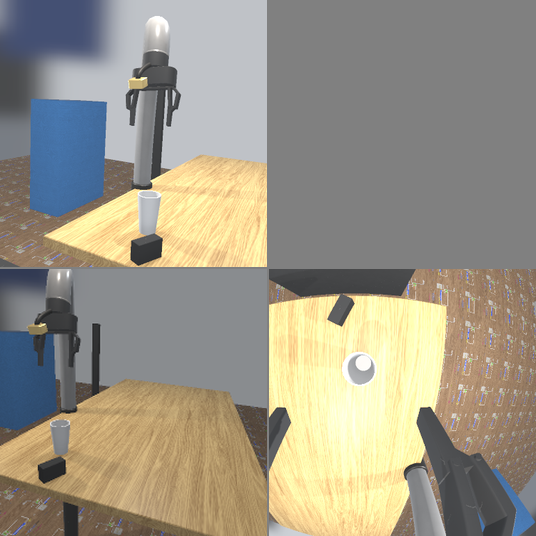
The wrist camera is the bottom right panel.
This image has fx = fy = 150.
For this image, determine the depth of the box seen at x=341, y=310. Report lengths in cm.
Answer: Roughly 27.6 cm
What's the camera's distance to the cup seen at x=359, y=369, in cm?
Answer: Roughly 37.5 cm
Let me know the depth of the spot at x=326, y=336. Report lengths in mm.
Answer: Roughly 331 mm
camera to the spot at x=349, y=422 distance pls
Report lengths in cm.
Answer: Roughly 42.9 cm
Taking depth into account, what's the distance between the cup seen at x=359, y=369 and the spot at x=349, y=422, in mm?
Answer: Roughly 161 mm
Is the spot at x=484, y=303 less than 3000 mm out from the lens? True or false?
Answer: True
